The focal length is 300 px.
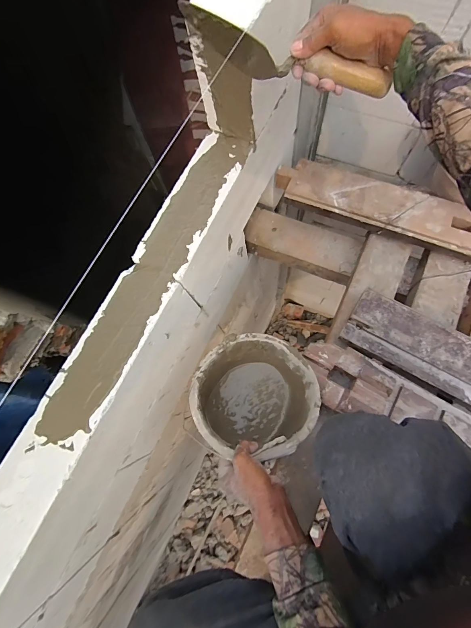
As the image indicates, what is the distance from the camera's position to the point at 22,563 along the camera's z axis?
0.453 meters

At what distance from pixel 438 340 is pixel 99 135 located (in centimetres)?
148.2

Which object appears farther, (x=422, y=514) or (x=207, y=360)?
(x=207, y=360)

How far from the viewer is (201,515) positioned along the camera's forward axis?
2340mm

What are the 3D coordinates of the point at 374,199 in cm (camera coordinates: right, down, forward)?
(35.2, -29.2, 72.3)

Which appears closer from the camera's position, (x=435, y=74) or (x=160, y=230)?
(x=435, y=74)

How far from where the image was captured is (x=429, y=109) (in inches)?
12.48

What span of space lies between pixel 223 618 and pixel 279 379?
0.377m

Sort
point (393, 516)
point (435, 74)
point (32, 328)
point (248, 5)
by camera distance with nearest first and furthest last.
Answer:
point (393, 516) → point (435, 74) → point (248, 5) → point (32, 328)

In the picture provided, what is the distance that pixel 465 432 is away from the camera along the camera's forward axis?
1.921 feet

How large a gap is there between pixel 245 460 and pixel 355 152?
0.966 metres

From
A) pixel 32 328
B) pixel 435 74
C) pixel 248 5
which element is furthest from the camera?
pixel 32 328

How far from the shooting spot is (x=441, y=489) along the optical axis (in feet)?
0.913

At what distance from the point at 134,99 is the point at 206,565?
2.867 metres

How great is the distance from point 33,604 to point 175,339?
47.2cm

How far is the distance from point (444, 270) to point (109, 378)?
0.785 metres

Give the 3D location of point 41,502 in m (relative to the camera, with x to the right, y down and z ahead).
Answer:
(-0.269, 0.260, 0.459)

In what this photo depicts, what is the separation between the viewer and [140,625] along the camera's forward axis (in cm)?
34.9

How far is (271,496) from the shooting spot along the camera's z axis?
0.439 meters

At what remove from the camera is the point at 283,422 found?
0.650 metres

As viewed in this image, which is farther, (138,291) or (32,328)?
(32,328)

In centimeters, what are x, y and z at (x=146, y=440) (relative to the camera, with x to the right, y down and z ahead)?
(-20.7, 29.5, 75.4)

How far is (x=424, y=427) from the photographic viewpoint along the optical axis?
0.331 m
